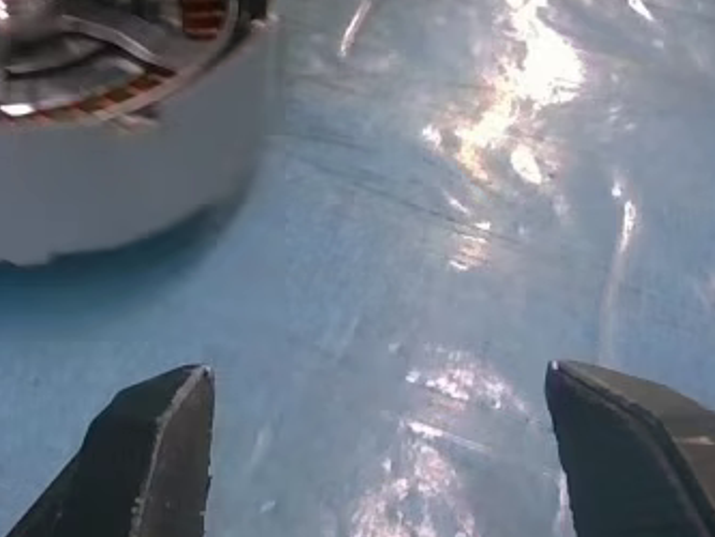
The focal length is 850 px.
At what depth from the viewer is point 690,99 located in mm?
209

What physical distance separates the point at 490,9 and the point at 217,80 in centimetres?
11.8

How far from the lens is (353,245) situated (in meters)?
0.158

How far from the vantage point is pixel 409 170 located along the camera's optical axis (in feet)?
0.577

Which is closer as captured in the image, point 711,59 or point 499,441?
point 499,441

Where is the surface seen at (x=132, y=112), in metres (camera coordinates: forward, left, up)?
(0.120, 0.032, 0.022)

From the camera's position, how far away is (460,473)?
0.128 metres

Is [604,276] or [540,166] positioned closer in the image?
[604,276]

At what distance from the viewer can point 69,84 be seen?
0.130 meters

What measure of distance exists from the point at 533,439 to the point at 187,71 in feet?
0.259

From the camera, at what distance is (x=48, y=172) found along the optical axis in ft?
0.387

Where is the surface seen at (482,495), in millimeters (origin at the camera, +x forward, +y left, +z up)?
(126, -18, -34)

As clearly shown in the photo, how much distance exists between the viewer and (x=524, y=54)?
0.702 feet

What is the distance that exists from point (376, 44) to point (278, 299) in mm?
87

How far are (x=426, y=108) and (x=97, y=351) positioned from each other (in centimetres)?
9.6

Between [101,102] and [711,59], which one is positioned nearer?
[101,102]

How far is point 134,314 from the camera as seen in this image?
138 millimetres
